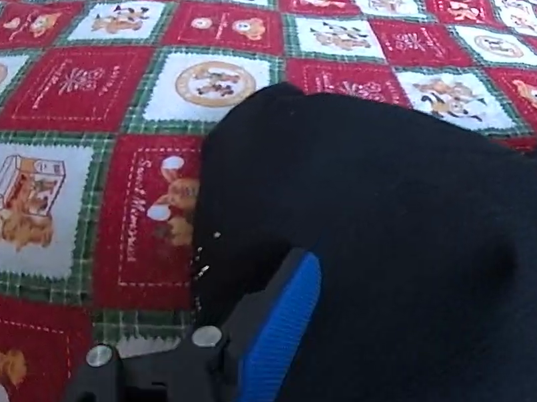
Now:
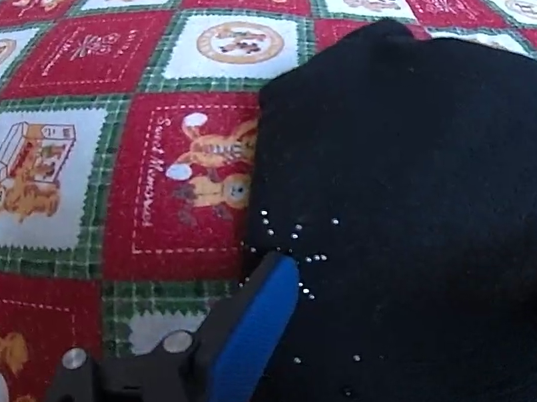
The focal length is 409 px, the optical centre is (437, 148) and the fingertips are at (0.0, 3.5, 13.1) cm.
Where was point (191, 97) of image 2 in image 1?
[169, 140]
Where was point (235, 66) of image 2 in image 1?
[209, 109]
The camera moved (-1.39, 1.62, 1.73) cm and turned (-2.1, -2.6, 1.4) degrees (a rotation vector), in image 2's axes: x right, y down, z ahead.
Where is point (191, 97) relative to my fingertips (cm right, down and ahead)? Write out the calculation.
In image 1: (169, 140)
Lens distortion: too large to triangulate
Depth by eye ≈ 16.7 cm
Right of the camera ≈ -11.6 cm
Down from the camera ≈ -2.4 cm
From the fingertips = (right, down, depth) - fingertips = (-11.6, -2.4, 16.7) - (0.0, 3.5, 13.1) = (-11.6, -5.9, 3.6) cm
Is that point where the fingertips would close? no
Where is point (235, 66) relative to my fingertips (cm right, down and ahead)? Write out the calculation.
In image 1: (209, 109)
Lens distortion: too large to triangulate
Depth by eye ≈ 19.3 cm
Right of the camera ≈ -10.6 cm
Down from the camera ≈ -4.4 cm
From the fingertips = (right, down, depth) - fingertips = (-10.6, -4.4, 19.3) - (0.0, 3.5, 13.1) = (-10.6, -7.9, 6.2) cm
Is that point where the fingertips would close? no
